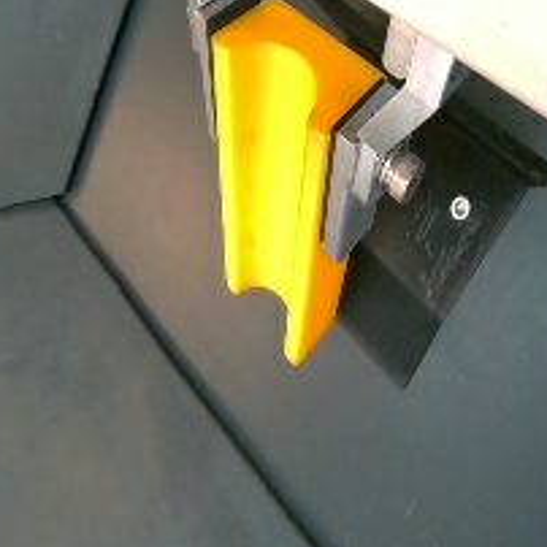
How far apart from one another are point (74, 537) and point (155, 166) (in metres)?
0.208

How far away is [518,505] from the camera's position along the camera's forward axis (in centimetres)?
24.5

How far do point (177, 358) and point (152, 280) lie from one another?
0.171ft

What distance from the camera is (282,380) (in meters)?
0.303

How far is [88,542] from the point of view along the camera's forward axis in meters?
0.288

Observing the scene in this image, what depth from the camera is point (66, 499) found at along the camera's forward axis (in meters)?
0.296

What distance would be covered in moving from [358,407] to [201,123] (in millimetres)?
187

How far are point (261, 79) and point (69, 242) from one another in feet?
0.959

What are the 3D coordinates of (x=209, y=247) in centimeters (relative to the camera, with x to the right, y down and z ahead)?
(-4.8, -1.5, 31.8)

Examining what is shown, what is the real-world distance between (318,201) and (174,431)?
9.16 inches

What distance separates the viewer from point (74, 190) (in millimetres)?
374

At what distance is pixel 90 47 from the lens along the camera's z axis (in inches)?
12.79

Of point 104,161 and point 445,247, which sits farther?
point 104,161

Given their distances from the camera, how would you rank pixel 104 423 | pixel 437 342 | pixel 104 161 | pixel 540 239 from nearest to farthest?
pixel 540 239 → pixel 437 342 → pixel 104 423 → pixel 104 161

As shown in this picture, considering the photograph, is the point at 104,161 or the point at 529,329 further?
the point at 104,161

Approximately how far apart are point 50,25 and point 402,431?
13.23 inches

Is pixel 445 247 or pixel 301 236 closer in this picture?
pixel 301 236

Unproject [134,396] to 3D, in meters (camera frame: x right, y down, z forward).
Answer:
(-0.107, 0.071, 0.323)

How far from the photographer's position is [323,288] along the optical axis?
0.165 metres

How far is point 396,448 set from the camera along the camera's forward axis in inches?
10.71

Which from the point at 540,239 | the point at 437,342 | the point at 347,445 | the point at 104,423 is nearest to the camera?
the point at 540,239

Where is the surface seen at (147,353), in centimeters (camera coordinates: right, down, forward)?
(-10.0, 4.7, 33.5)

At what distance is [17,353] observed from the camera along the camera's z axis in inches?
12.98
